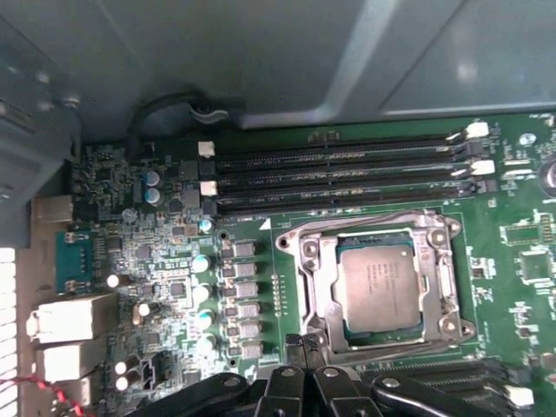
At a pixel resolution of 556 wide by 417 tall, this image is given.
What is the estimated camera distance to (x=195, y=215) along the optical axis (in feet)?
0.608

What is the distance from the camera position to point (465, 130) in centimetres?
18.2

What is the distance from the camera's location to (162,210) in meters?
0.186

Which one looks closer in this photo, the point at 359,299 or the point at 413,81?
the point at 413,81

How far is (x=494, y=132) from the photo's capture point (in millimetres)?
198

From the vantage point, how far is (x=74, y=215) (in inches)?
6.35

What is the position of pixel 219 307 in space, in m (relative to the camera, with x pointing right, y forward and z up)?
(-0.031, 0.181, -0.050)

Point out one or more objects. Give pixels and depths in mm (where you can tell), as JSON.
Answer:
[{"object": "cpu cover", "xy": [313, 274], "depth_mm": 180}, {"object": "thin wire lever", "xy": [356, 221]}]

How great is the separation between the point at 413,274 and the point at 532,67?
0.109 meters

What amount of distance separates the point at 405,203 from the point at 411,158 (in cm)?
2.6

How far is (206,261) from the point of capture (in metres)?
0.176

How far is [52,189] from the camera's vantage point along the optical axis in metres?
0.167

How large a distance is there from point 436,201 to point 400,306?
6.2 cm

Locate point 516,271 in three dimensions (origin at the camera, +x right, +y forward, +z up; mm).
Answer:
(133, 189, -33)

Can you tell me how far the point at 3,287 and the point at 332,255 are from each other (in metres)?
0.145

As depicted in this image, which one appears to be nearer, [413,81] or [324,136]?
[413,81]

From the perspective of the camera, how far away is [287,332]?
0.181m

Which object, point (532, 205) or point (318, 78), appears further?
point (532, 205)
